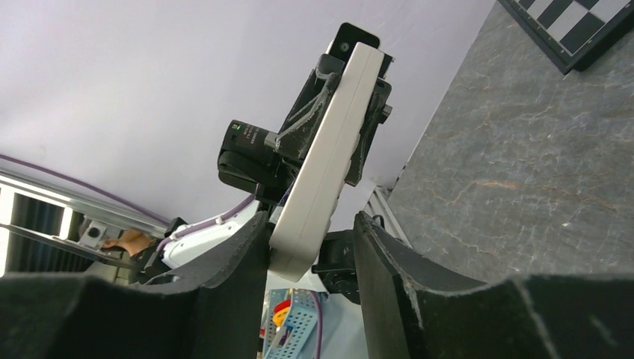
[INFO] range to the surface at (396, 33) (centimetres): 64.9
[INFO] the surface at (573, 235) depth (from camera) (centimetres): 28.8
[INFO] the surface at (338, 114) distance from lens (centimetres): 16.2
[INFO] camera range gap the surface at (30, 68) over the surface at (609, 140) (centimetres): 35.2
